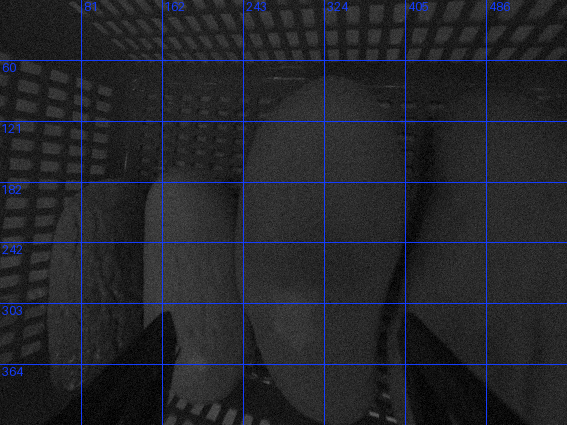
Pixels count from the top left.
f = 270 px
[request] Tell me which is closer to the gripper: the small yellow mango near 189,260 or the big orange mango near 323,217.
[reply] The closer one is the big orange mango.
